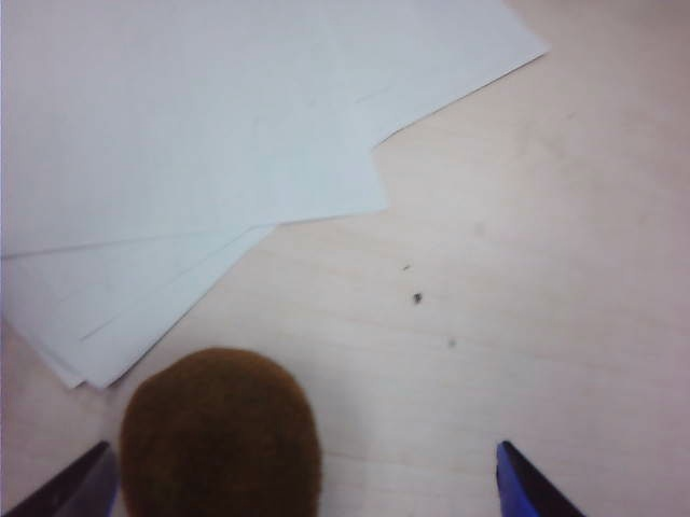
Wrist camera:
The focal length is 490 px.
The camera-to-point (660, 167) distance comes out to twenty-nine centimetres.
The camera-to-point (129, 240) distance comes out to nineteen centimetres.
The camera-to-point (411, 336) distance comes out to twenty-one centimetres.
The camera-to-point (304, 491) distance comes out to thirteen centimetres.
